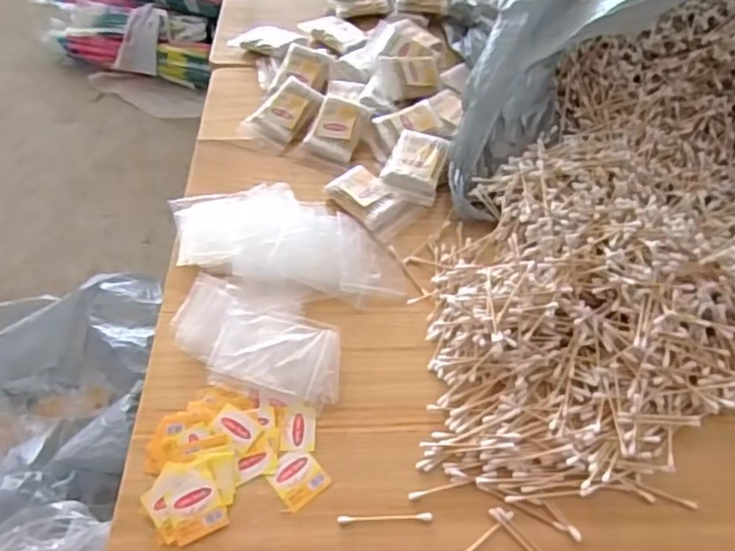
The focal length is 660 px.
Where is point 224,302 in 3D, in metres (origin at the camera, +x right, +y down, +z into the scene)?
(-0.128, 0.024, 0.584)

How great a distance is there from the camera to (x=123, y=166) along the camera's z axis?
4.610 feet

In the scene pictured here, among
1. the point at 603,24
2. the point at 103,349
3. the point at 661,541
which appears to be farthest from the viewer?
the point at 103,349

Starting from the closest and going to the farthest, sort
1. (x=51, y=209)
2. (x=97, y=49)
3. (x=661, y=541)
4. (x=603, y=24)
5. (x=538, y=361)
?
(x=661, y=541)
(x=538, y=361)
(x=603, y=24)
(x=51, y=209)
(x=97, y=49)

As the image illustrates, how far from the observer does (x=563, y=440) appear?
50.2cm

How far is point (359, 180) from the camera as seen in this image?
0.675 metres

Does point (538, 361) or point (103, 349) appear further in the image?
point (103, 349)

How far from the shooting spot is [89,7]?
1603 millimetres

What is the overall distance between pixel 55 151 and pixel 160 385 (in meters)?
1.147

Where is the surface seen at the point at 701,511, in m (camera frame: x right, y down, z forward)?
(0.245, 0.174, 0.488)

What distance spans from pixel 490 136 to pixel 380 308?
0.214 m

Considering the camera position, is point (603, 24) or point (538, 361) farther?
point (603, 24)

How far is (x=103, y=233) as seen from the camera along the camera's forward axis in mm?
1306

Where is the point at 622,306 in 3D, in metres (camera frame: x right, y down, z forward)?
(0.213, 0.026, 0.553)

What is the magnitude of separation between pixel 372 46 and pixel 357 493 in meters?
0.537

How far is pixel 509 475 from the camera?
19.58 inches

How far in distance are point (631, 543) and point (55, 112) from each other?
154.1 centimetres

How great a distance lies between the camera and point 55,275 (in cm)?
128.0

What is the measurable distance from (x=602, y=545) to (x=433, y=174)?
0.367 meters

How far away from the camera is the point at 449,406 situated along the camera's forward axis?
1.746 ft

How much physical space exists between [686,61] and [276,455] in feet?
1.981

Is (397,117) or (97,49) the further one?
(97,49)

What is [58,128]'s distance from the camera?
60.18 inches
